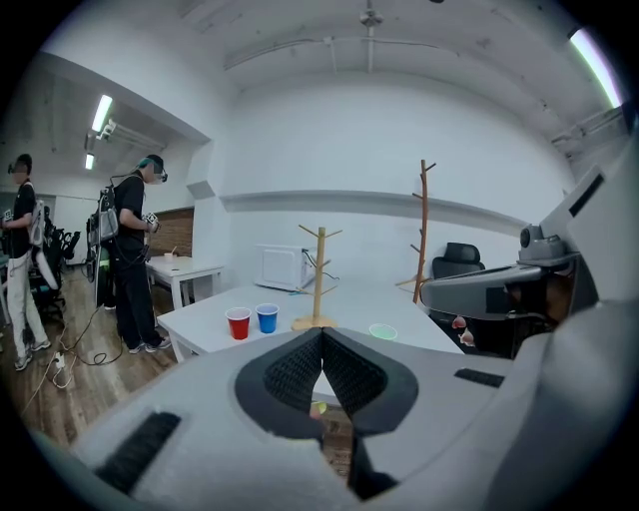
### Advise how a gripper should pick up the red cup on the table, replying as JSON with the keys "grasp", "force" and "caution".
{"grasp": "close the jaws around the sides of the cup", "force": "gentle, in case the walls flex", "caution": "avoid knocking the cup beside it"}

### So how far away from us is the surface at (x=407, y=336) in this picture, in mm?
about 428mm

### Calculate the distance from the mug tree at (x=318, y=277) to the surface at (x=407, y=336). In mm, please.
about 368mm

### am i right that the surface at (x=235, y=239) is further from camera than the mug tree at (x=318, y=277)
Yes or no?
yes

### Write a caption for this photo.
A robot's gripper faces a white table with cups and a wooden peg stand while two people in headsets stand nearby.

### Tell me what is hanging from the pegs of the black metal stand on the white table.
The stand is light wood, and its pegs are empty.

